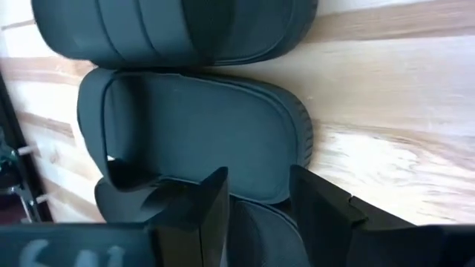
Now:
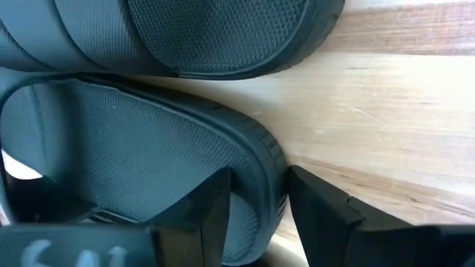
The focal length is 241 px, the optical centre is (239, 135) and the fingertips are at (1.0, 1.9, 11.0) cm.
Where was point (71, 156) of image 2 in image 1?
[138, 140]
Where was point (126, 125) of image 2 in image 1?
[185, 104]
